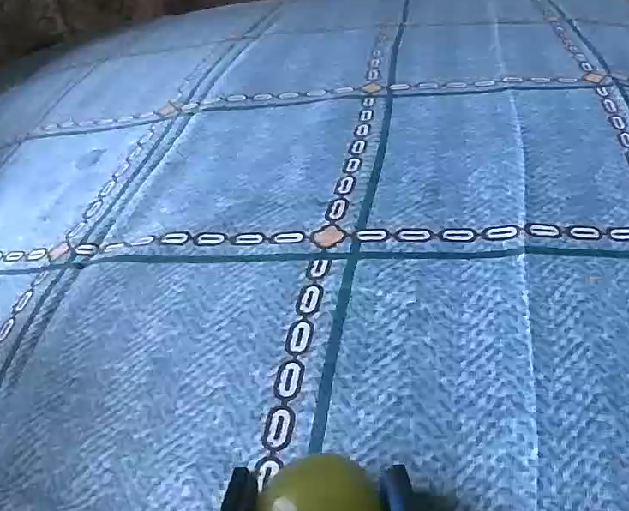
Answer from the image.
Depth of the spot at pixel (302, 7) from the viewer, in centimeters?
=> 46.4
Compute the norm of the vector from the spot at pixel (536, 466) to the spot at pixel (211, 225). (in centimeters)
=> 15.3
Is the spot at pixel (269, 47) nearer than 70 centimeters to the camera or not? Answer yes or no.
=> yes
